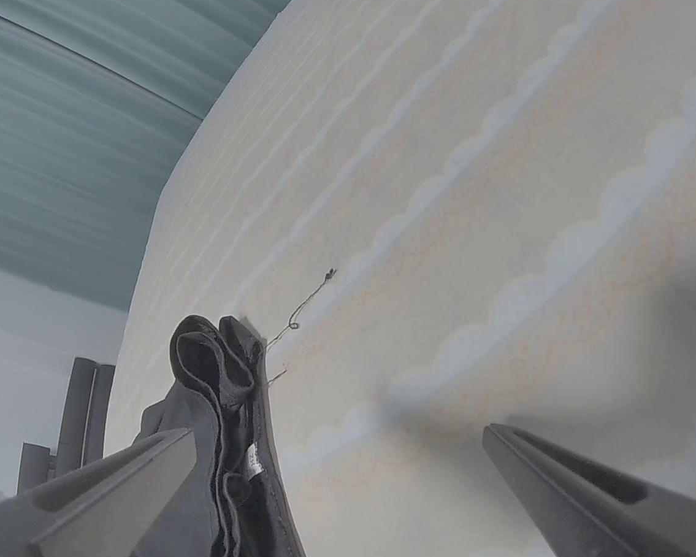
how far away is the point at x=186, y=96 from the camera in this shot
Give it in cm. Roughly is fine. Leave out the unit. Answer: 124
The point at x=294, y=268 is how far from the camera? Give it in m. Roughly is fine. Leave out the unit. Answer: 0.22
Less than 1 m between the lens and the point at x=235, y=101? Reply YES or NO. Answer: YES
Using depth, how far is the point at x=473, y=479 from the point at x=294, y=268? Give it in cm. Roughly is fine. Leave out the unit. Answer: 17
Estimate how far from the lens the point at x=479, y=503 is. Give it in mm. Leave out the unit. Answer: 92
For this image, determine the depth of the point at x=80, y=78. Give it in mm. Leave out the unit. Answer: 988
